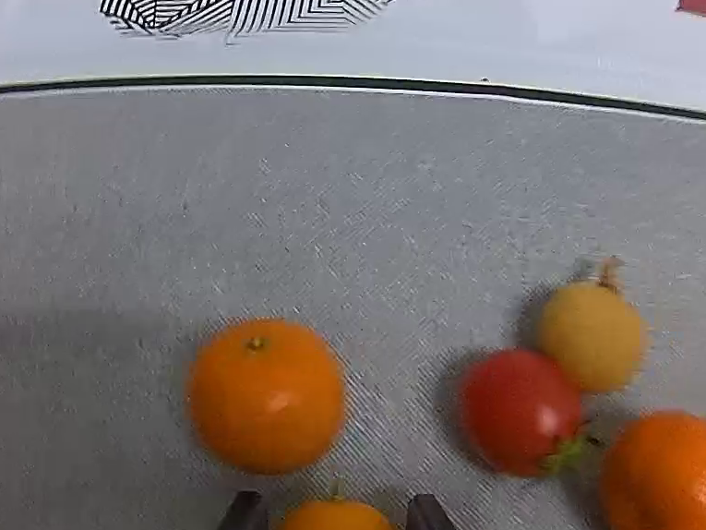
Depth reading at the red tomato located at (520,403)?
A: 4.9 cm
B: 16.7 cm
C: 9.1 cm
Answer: B
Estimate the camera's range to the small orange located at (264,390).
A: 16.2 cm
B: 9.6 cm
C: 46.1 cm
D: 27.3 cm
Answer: A
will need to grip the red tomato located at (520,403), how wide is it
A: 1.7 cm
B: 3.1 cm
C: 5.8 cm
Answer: B
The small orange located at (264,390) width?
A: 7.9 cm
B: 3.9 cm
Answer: B
